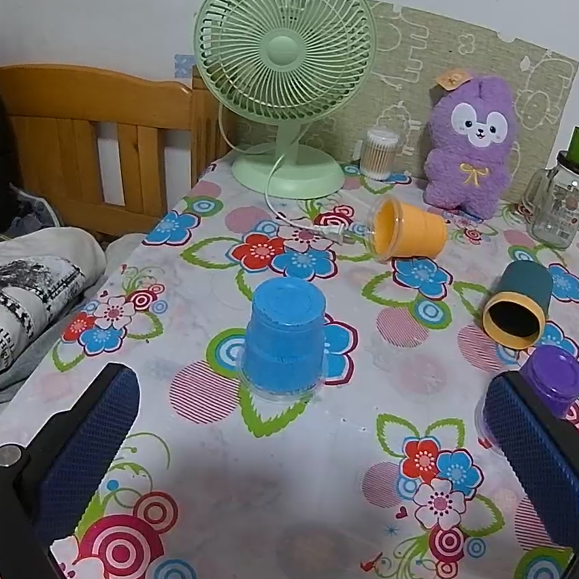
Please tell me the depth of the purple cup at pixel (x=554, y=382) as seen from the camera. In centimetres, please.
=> around 25.9 centimetres
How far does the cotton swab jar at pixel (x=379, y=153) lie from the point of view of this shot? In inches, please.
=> around 26.2 inches
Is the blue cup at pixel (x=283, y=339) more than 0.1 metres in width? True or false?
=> false
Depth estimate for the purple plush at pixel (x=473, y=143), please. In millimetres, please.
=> around 581 millimetres
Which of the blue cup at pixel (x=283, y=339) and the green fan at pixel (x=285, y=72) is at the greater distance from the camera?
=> the green fan
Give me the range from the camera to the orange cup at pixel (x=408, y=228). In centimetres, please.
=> around 46.3 centimetres
